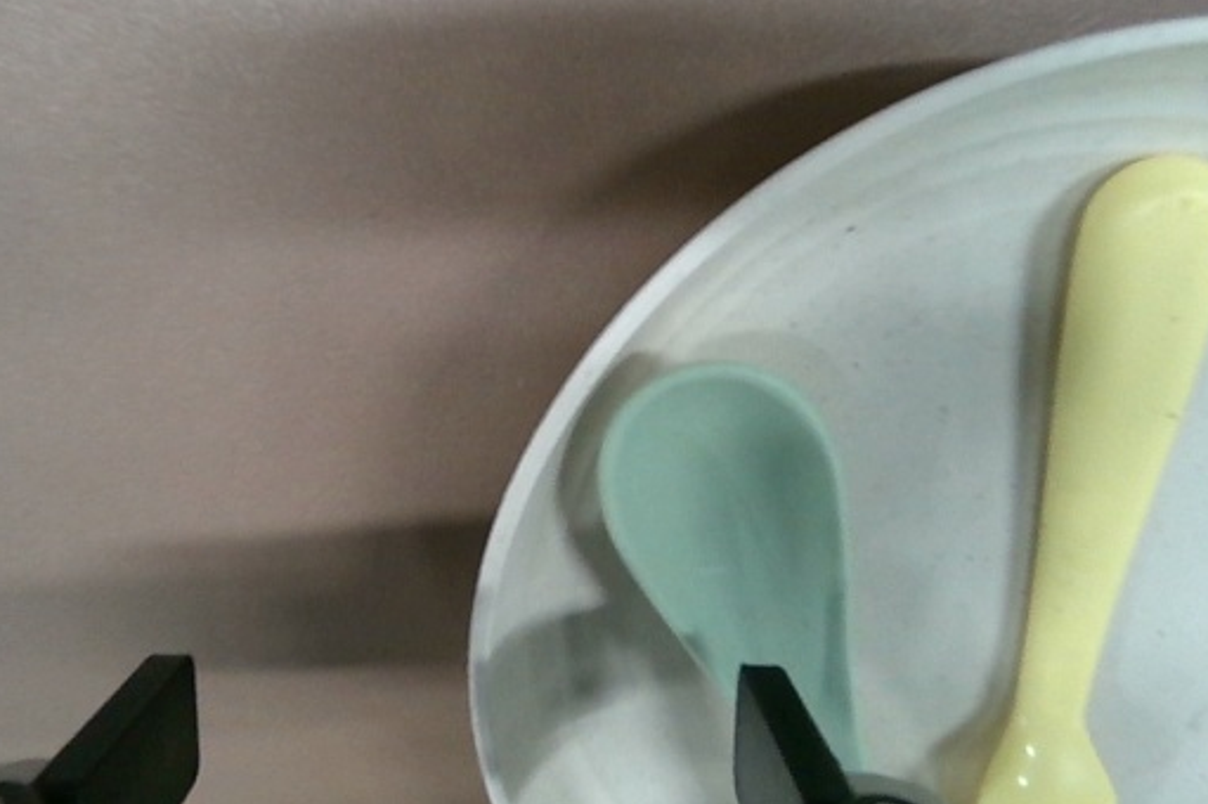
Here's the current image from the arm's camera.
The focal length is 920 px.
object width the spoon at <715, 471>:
4 cm
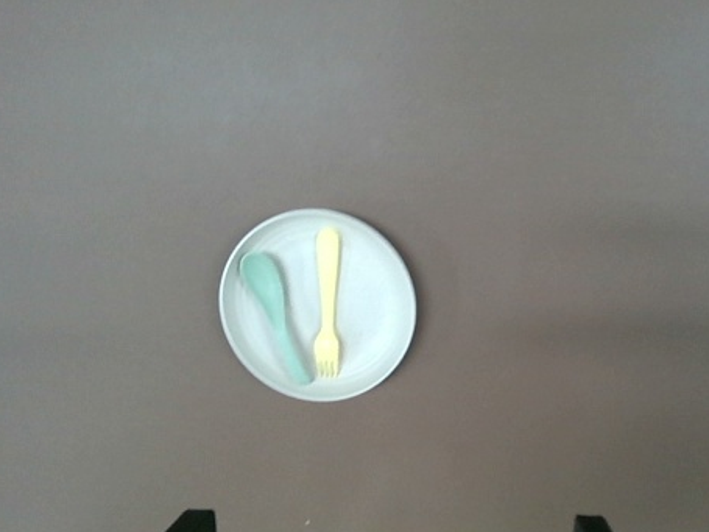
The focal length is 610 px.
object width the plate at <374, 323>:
20 cm
